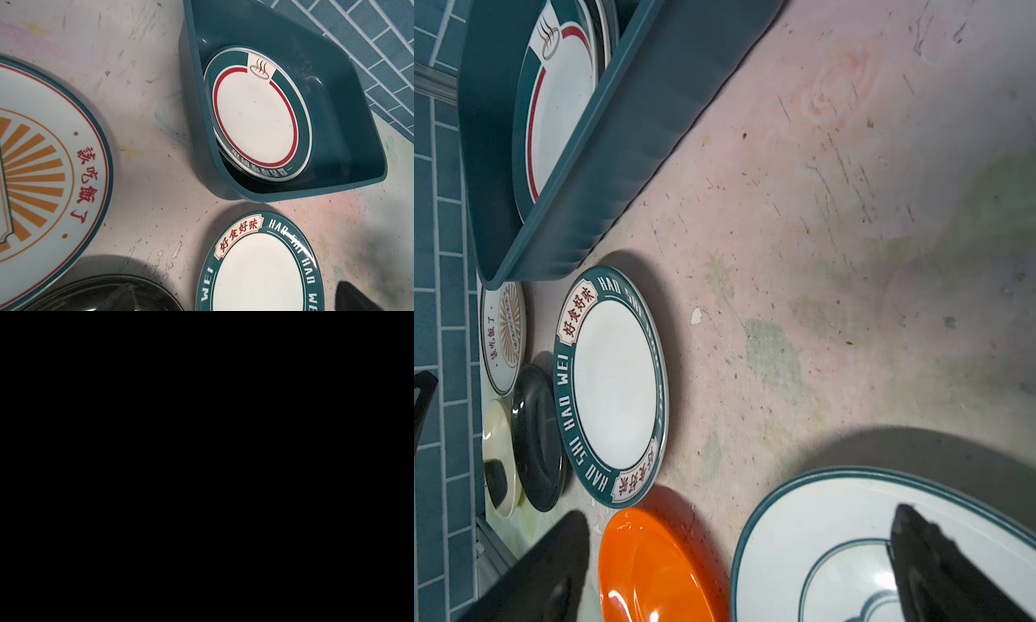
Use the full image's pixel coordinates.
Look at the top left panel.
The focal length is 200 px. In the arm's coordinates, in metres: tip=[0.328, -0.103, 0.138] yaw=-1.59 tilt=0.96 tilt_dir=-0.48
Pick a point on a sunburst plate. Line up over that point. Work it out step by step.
Sunburst plate: pixel (12, 178)
Spot straight below the gripper: (158, 273)
Error right in the picture ≈ -0.118 m
Error up in the picture ≈ 0.068 m
Picture right, in the arm's axes = (cos(yaw), sin(yaw)) = (cos(-1.59), sin(-1.59)) = (-0.019, -1.000)
Picture up, in the arm's axes = (-sin(yaw), cos(yaw)) = (1.000, -0.019)
Move = error right · picture right + error up · picture up = -0.118 · (-0.019, -1.000) + 0.068 · (1.000, -0.019) = (0.070, 0.117) m
Target = tip + move = (0.328, -0.103) + (0.070, 0.117) = (0.398, 0.014) m
Distance to move = √(0.070² + 0.117²) = 0.136 m
Lined up to begin with (within 0.02 m)? 0.136 ≥ 0.02, so no
